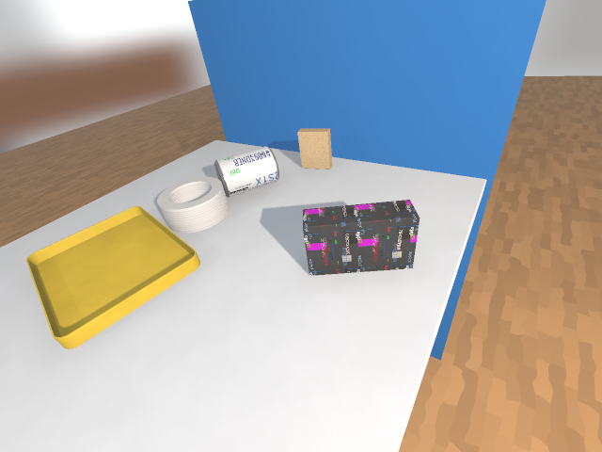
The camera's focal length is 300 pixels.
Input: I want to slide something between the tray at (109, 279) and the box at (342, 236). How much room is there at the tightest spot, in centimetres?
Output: 16.1 centimetres.
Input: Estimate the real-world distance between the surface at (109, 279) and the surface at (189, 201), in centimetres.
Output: 19.7 centimetres.
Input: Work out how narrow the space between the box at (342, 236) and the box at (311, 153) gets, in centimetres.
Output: 26.9 centimetres.
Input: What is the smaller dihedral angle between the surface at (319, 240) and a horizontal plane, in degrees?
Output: 90 deg.
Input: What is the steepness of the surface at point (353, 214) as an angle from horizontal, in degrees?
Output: 0 deg.
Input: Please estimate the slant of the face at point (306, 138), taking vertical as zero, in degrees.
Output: 0 deg.
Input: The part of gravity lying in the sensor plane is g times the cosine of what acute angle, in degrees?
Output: 36 deg.
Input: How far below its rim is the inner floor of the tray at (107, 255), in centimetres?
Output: 1.9 centimetres.
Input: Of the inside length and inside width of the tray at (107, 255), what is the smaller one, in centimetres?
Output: 17.9 centimetres.
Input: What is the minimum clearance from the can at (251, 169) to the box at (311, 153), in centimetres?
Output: 6.8 centimetres.
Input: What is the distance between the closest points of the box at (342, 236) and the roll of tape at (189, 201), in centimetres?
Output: 19.2 centimetres.
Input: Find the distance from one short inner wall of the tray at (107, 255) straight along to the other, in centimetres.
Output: 23.2 centimetres.
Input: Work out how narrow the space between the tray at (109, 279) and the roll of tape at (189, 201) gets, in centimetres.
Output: 1.0 centimetres.
